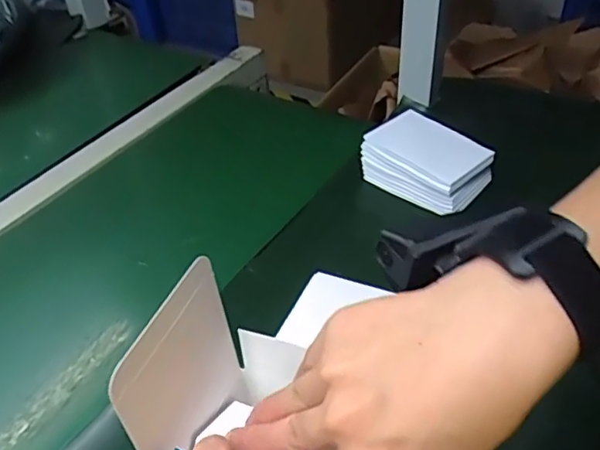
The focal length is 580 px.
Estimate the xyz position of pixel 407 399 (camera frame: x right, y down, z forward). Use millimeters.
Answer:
(39, 63, 211)

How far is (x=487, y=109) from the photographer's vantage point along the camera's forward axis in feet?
2.244

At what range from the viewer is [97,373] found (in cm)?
44.6

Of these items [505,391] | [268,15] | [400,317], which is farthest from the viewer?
[268,15]

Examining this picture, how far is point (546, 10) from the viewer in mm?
2299

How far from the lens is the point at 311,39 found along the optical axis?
1883 mm

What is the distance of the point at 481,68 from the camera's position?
1104mm

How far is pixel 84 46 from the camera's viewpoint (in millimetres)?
889

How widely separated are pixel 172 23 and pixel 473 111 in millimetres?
1682

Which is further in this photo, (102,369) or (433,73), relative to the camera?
(433,73)

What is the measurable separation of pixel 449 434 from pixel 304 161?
0.684 m

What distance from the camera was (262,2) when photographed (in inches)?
70.82

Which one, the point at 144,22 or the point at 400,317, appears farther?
the point at 144,22

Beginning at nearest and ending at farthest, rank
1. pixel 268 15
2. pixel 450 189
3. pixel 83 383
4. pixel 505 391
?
pixel 505 391 → pixel 83 383 → pixel 450 189 → pixel 268 15

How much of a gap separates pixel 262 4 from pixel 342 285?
1.516 meters

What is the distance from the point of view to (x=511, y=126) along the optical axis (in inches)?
26.49

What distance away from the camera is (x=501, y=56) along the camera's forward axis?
110.9 cm

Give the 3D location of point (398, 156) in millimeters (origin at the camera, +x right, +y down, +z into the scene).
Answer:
(93, -65, 549)

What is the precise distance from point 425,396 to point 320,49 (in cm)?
184.5

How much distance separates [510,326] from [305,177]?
0.706 meters

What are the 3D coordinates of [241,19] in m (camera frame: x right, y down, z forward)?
(-0.191, -0.673, 1.907)

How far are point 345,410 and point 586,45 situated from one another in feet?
3.804
